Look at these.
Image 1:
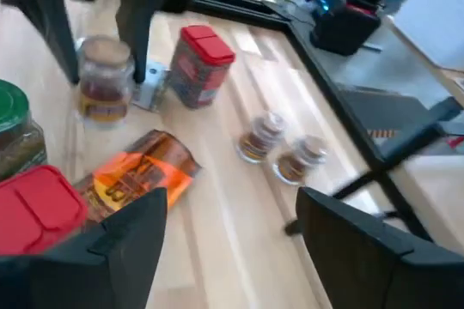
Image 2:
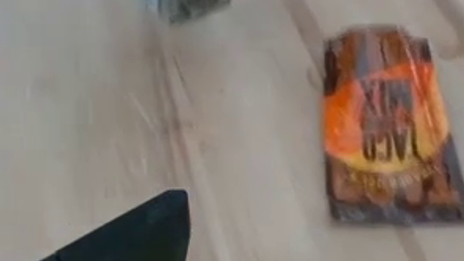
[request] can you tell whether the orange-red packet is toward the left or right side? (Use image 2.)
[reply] Right.
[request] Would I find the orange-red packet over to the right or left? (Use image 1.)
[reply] Left.
